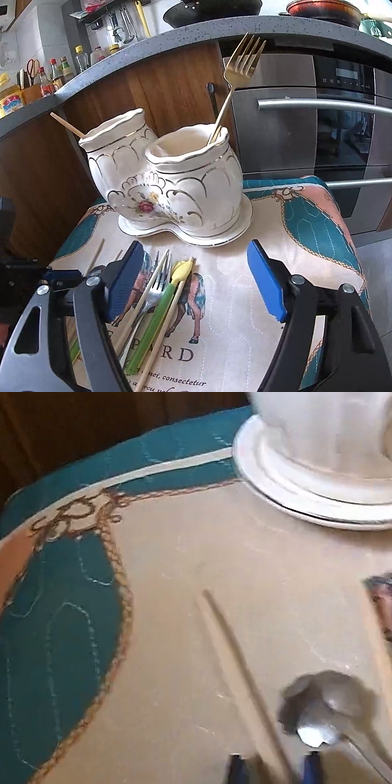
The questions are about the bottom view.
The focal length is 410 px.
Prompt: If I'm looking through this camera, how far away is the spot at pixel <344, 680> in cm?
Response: 13.0 centimetres

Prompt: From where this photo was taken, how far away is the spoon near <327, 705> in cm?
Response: 12.7 centimetres

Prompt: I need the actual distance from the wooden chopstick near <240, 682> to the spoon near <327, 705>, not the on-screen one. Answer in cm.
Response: 3.1 centimetres

